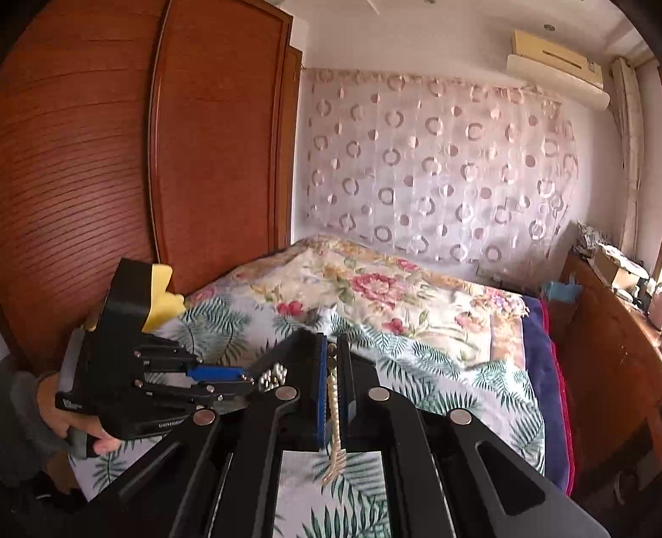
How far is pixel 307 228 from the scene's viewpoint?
97.83 inches

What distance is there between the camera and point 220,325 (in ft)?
1.502

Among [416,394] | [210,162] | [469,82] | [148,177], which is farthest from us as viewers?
[469,82]

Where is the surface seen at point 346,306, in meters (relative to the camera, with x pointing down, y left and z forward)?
(0.147, -0.062, 1.037)

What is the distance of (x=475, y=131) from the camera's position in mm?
1527

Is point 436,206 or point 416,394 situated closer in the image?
point 416,394

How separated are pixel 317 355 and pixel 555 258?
2.250 m

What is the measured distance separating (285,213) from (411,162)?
1197 millimetres

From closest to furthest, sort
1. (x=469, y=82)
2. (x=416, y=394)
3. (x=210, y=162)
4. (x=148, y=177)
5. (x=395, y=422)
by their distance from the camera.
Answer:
1. (x=395, y=422)
2. (x=416, y=394)
3. (x=148, y=177)
4. (x=210, y=162)
5. (x=469, y=82)

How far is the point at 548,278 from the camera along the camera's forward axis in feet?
5.144

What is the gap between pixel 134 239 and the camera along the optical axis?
0.760 meters

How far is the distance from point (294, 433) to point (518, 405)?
41.7 cm

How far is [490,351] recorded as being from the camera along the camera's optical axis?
0.808 metres

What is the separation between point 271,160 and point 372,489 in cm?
141.0

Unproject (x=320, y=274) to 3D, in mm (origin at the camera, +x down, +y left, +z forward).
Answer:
(29, 50, 1262)

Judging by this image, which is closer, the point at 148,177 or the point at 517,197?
the point at 148,177

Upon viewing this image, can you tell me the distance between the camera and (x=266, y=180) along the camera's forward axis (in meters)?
1.319

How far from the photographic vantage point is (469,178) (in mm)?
1687

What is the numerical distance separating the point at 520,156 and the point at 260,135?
5.774 feet

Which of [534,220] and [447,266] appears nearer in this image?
[534,220]

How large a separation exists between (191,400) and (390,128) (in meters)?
2.129

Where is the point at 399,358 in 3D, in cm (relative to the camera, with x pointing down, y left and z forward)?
(27.8, -21.3, 76.5)

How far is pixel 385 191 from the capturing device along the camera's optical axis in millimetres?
2036
